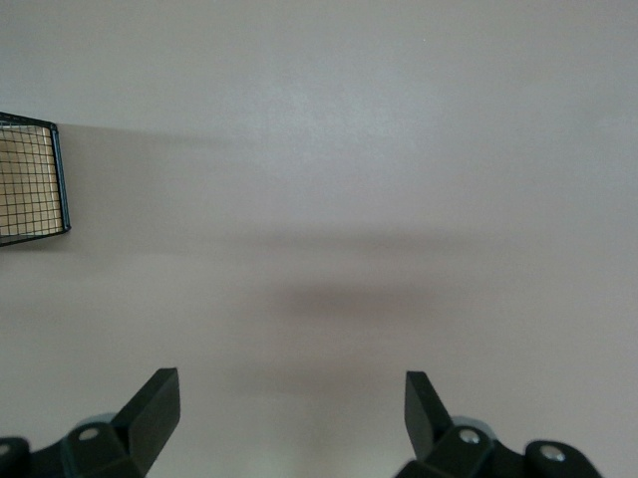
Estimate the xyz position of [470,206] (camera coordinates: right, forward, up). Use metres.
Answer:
(0.210, 0.544, 0.048)

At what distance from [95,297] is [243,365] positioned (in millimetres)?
253

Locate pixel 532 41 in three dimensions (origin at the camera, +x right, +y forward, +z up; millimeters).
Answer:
(278, 503, 263)

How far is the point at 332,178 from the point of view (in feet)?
1.788

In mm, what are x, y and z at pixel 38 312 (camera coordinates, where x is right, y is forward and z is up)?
(-444, 599, -112)

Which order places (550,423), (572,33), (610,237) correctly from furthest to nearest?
(550,423)
(610,237)
(572,33)

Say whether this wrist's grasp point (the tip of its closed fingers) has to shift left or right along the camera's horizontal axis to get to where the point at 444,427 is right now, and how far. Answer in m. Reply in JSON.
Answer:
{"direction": "right", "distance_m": 0.047}

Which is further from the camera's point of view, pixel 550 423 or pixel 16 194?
pixel 550 423

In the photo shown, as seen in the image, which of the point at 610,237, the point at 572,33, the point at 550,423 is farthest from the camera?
the point at 550,423

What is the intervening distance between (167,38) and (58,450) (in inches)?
21.69

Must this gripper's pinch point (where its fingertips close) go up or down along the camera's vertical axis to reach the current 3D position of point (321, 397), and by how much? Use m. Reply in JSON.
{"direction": "down", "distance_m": 0.188}

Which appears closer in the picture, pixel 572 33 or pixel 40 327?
pixel 572 33

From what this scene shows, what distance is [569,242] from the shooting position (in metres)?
0.547

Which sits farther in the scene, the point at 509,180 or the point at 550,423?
the point at 550,423

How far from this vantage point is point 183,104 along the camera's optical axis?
53.6 centimetres

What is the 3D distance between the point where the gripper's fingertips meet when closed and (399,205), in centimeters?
41.7

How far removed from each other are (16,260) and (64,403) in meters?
0.245

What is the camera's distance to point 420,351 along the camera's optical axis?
585 mm

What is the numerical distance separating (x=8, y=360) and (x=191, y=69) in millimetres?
546

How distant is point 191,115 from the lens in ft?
1.764

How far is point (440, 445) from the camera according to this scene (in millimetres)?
104

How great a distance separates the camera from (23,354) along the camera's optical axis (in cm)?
61.2

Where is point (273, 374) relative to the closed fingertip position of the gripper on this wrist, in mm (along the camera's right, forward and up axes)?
(-64, 438, -150)

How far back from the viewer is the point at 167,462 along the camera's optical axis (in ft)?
2.091

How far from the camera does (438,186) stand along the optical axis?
541 millimetres

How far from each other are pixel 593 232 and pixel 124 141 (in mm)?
681

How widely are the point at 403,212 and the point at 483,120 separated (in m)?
0.164
